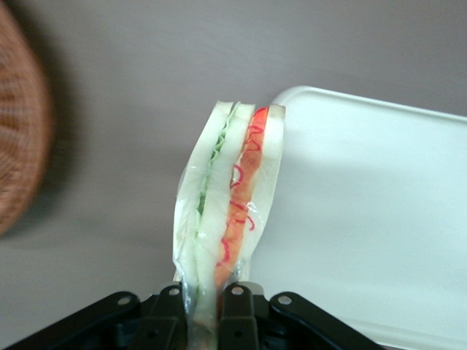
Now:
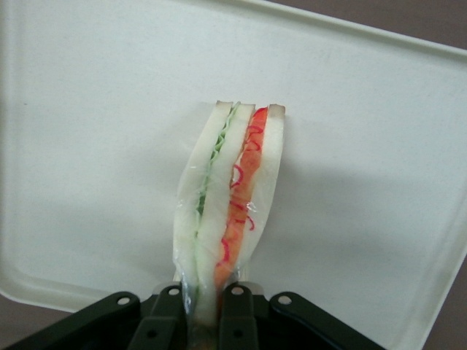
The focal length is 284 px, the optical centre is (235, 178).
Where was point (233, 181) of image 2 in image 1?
moved
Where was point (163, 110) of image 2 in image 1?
[376, 185]
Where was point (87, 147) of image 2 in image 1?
[316, 211]
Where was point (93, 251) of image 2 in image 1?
[308, 283]
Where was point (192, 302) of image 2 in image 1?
moved
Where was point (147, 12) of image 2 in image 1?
[375, 121]
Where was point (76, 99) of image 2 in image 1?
[313, 179]
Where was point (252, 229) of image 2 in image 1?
moved
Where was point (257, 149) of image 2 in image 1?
moved
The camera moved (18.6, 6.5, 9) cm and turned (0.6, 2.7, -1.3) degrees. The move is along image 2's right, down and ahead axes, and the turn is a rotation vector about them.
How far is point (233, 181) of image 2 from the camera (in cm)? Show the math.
Same point in image 1: it moved, so can't triangulate
Depth by eye ≈ 14.5 cm
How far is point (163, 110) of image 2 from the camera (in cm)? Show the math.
Same point in image 1: (376, 185)
Lens distortion: small
Without the rotation = (376, 185) rotated by (-0.6, -2.7, 1.3) degrees = (360, 191)
Parallax in x = 360 − 163 = 197 px
Pixels from centre = 360 − 235 = 125 px
Depth = (focal length × move right − pixels from centre × move ahead) / parallax = (284 × 18.6 − 125 × 9) / 197 = (5282.4 − 1125) / 197 = 4157.4 / 197 = 21.1 cm
